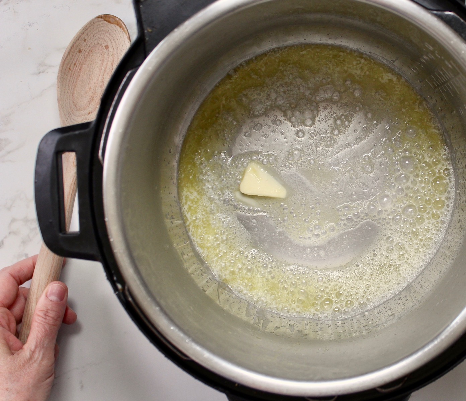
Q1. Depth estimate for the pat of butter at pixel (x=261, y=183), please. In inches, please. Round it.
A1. 17in

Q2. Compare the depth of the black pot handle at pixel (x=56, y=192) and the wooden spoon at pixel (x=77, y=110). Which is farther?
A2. the wooden spoon

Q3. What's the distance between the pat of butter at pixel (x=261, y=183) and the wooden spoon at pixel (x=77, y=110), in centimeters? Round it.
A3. 17cm

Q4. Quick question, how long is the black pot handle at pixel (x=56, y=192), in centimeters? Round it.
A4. 9cm

